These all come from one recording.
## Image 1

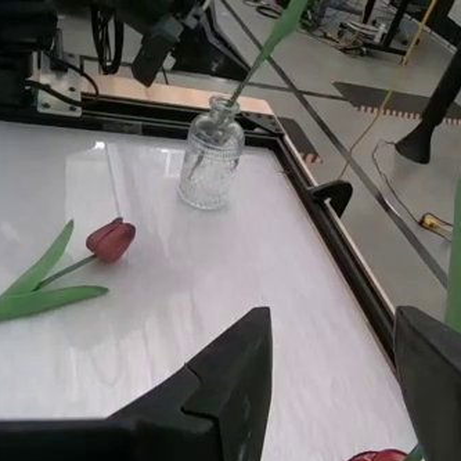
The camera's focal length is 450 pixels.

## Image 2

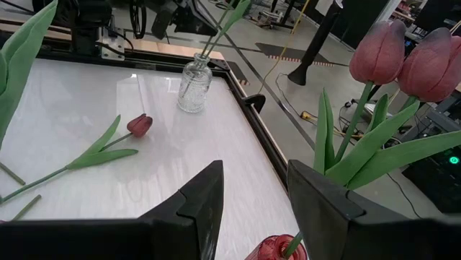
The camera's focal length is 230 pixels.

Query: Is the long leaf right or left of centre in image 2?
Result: right
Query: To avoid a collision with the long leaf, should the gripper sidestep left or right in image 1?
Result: right
